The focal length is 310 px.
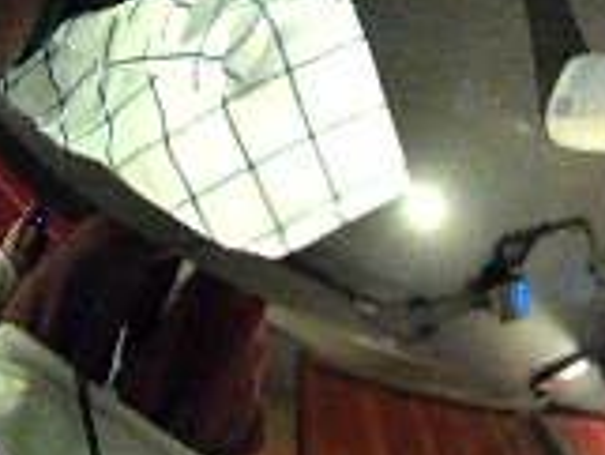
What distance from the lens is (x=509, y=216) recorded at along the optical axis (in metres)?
0.276

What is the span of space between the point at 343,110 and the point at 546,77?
20.3 cm

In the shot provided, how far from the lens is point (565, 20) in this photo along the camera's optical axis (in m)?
0.175

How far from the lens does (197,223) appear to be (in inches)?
11.25

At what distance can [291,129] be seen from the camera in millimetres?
247

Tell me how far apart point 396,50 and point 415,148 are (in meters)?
0.088

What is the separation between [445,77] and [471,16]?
0.064 metres

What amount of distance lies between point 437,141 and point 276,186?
0.148 metres

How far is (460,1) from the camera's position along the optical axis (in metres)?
0.192

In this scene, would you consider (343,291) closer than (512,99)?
No

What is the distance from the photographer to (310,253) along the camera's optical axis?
307 millimetres

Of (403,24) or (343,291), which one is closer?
(403,24)

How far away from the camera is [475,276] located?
1.018ft

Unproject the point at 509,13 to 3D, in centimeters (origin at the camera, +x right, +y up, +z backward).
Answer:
(16.9, 20.1, -18.8)

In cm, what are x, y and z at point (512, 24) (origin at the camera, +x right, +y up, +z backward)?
(17.4, 19.1, -19.2)

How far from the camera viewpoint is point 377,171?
0.260 m

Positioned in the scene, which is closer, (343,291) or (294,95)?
(294,95)

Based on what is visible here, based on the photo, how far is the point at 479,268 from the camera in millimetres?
306

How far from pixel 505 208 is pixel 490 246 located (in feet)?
0.153

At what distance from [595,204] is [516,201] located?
0.135 meters

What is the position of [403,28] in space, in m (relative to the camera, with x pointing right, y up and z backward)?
(0.072, 0.165, -0.209)
